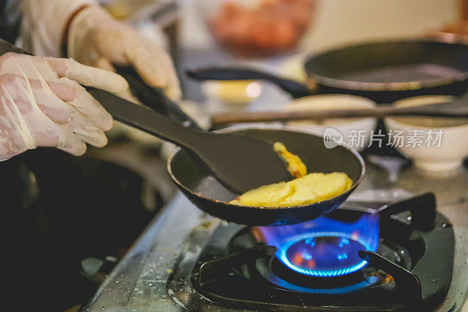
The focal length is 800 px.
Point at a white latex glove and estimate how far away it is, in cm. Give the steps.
Location: (120, 48)
Edges: (72, 22), (178, 83)
Apparent size = √((178 - 72)² + (83 - 22)²) = 122 px
Actual size ≈ 14.1 cm
Distance from the camera = focal length × actual size / apparent size = 800 × 14.1 / 122 = 92.5 cm
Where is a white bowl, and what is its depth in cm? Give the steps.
Location: (337, 123)
Edges: (285, 105), (375, 126)
Apparent size = √((375 - 285)² + (126 - 105)²) = 92 px
Actual size ≈ 10.1 cm
Distance from the camera = focal length × actual size / apparent size = 800 × 10.1 / 92 = 87.8 cm
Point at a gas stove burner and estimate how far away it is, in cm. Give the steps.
Location: (334, 260)
Edges: (191, 275), (453, 250)
Apparent size = √((453 - 191)² + (275 - 250)²) = 263 px
Actual size ≈ 22.5 cm
Distance from the camera = focal length × actual size / apparent size = 800 × 22.5 / 263 = 68.4 cm
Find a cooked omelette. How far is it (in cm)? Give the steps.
Location: (296, 186)
Edges: (231, 202), (349, 178)
Apparent size = √((349 - 231)² + (202 - 178)²) = 120 px
Actual size ≈ 10.7 cm
Distance from the camera = focal length × actual size / apparent size = 800 × 10.7 / 120 = 71.3 cm
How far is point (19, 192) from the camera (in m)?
0.801
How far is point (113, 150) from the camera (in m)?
1.093
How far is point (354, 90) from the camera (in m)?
0.938
